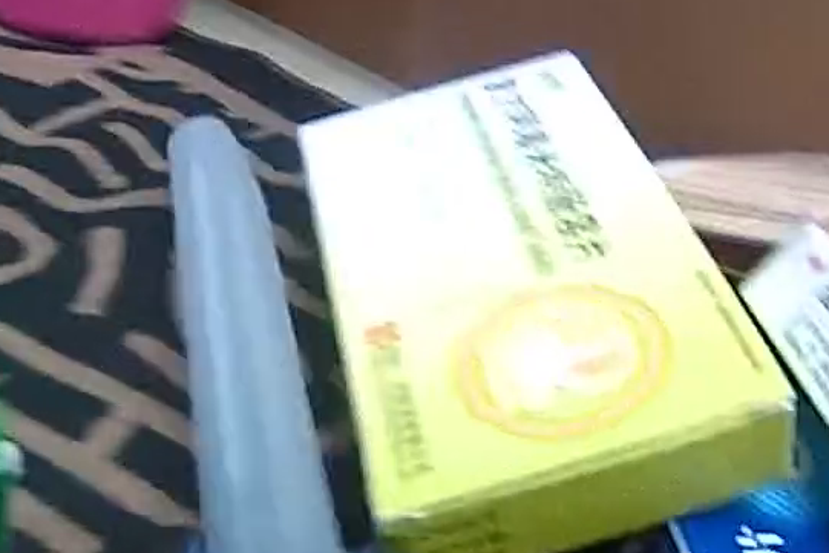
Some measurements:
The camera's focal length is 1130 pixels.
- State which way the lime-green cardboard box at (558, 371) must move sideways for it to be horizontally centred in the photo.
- left
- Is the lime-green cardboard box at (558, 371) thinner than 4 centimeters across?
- no
